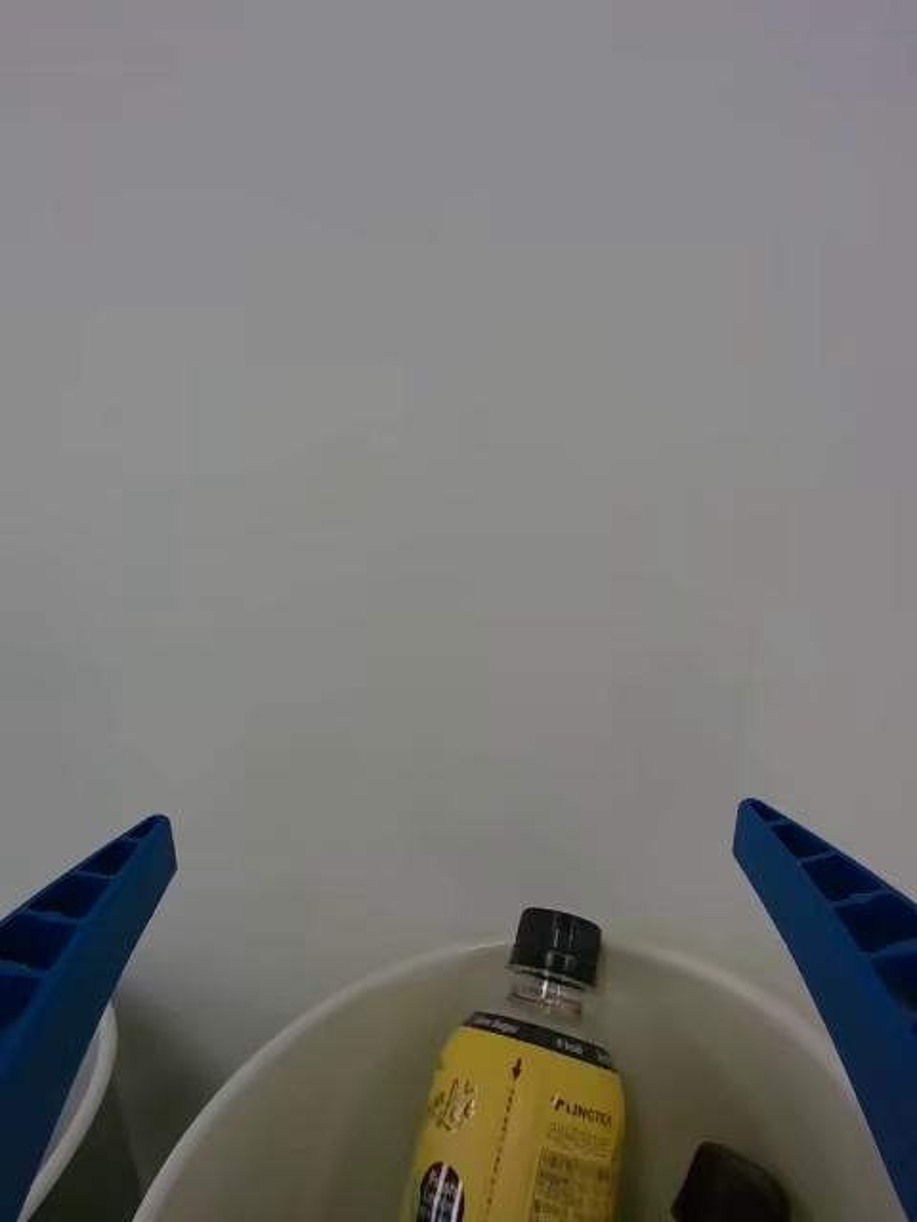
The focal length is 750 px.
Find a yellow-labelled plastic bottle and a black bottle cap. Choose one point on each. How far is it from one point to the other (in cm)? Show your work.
Yellow-labelled plastic bottle: at (526, 1104), depth ~ 22.1 cm
Black bottle cap: at (539, 940), depth ~ 26.1 cm
Gap across the image ~ 3.3 cm
Depth gap = 26.1 - 22.1 = 4.0 cm
Total distance = sqrt(gap across the image**2 + depth gap**2) = sqrt(3.3**2 + 4.0**2) = 5.2 cm
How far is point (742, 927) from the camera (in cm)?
26.8
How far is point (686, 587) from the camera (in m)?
0.236
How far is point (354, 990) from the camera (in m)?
0.278
